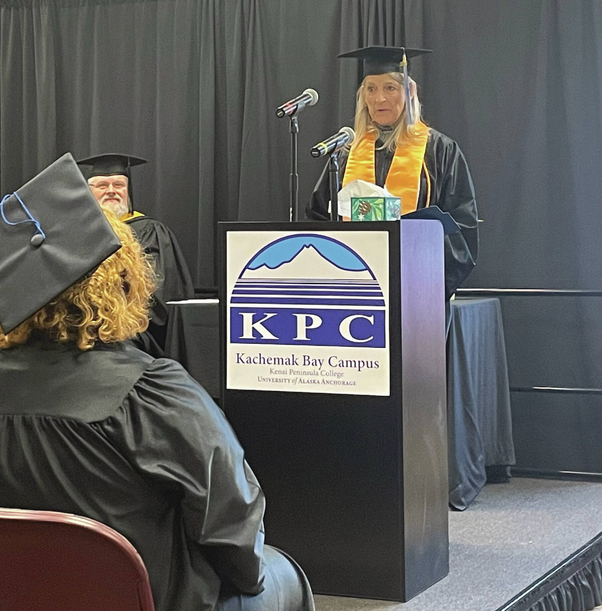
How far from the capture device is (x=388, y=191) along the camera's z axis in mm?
4309

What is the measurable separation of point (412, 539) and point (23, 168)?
413 cm

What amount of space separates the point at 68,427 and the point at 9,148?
16.0ft

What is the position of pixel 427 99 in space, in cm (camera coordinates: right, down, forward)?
(62, -101, 522)

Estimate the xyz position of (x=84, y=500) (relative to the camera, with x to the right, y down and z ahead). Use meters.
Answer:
(-0.36, 0.33, 1.77)

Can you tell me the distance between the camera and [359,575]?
2979 millimetres

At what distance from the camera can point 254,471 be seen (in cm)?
308

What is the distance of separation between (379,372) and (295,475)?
0.41m

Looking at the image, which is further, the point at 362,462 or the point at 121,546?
the point at 362,462

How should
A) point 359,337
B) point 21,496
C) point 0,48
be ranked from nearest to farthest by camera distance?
point 21,496 → point 359,337 → point 0,48

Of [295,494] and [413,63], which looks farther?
[413,63]

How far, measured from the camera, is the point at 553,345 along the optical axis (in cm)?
510

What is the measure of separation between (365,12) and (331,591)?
3252 mm

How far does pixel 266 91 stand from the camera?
18.4 ft

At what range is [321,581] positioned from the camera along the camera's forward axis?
9.92ft

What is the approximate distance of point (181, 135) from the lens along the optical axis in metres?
5.86

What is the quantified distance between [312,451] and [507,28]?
2.87 metres

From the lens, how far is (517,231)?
5.11 m

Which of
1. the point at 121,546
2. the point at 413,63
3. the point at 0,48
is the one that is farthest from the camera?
the point at 0,48

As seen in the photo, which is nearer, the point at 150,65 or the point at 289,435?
the point at 289,435

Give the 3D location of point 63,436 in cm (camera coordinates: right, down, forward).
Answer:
(-39, 22, 176)

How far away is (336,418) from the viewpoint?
2.96m

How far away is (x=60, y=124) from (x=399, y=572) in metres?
4.14
